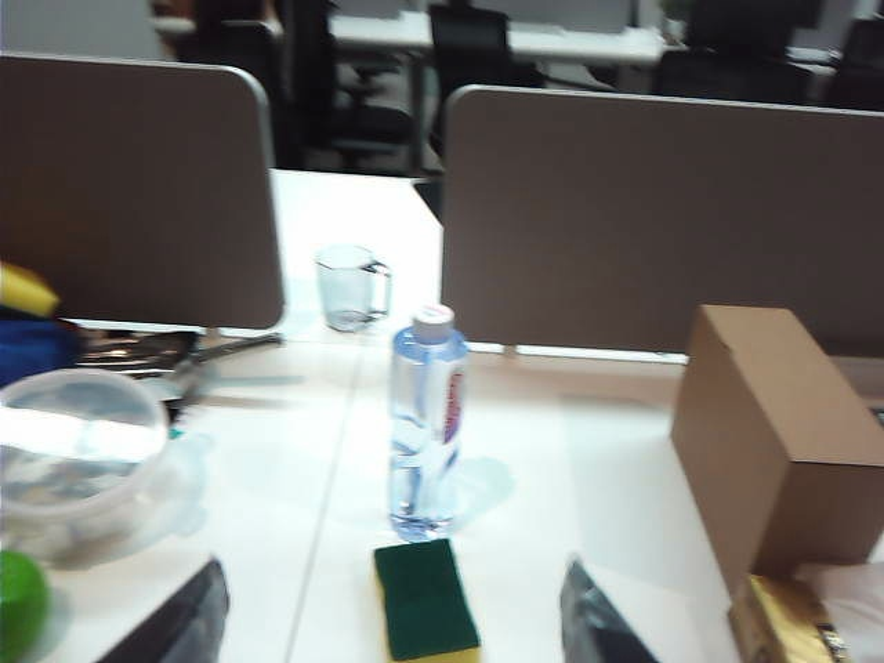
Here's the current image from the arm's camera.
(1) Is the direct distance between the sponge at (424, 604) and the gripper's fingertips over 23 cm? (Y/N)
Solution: Y
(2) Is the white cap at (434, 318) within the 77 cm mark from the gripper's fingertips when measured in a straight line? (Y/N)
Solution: Y
